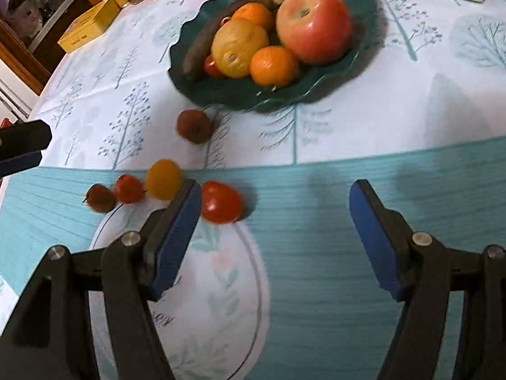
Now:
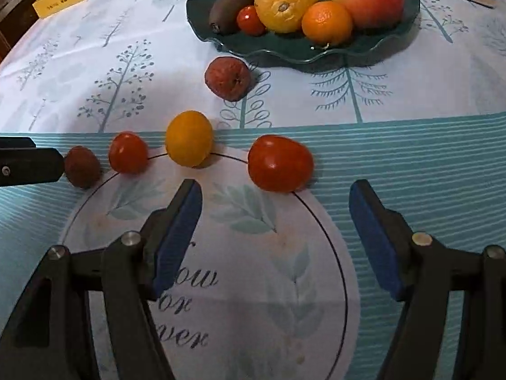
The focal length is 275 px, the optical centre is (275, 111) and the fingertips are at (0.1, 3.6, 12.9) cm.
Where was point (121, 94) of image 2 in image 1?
[127, 136]
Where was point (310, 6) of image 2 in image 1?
[253, 54]
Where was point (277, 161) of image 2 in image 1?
[215, 203]
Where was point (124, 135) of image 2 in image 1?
[125, 176]
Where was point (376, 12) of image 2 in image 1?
[317, 51]
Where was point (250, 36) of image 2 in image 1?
[215, 81]
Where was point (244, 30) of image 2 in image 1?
[210, 76]
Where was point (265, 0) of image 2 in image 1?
[217, 52]
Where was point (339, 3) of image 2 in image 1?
[282, 45]
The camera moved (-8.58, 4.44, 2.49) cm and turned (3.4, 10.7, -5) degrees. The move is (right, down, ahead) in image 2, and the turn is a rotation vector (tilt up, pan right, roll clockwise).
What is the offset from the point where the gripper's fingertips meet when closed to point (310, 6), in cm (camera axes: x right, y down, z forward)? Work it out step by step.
In image 1: (253, 54)
Lens distortion: small
Without the rotation = (253, 54) rotated by (-3.4, -10.7, 5) degrees = (205, 65)
Shift in x = 205 - 310 = -105 px
Pixels from centre = 205 - 275 = -70 px
Depth = (focal length · move right - pixels from centre · move ahead) / shift = (275 · (-8.58) - (-70) · 2.49) / (-105) = (-2359.5 - (-174.3)) / (-105) = -2185.2 / (-105) = 20.8 cm
Right of the camera ≈ 2.8 cm
Down from the camera ≈ -8.4 cm
Offset = (right, down, depth) - fingertips = (2.8, -8.4, 20.8) - (0.1, 3.6, 12.9) = (2.7, -12.0, 7.9) cm
Would the fingertips close on that exact spot? no
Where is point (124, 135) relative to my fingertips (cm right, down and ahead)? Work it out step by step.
In image 1: (125, 176)
Lens distortion: too large to triangulate
Depth by eye ≈ 16.8 cm
Right of the camera ≈ -10.4 cm
Down from the camera ≈ 1.7 cm
Offset = (right, down, depth) - fingertips = (-10.4, 1.7, 16.8) - (0.1, 3.6, 12.9) = (-10.5, -1.9, 3.9) cm
Would the fingertips close on that exact spot? no
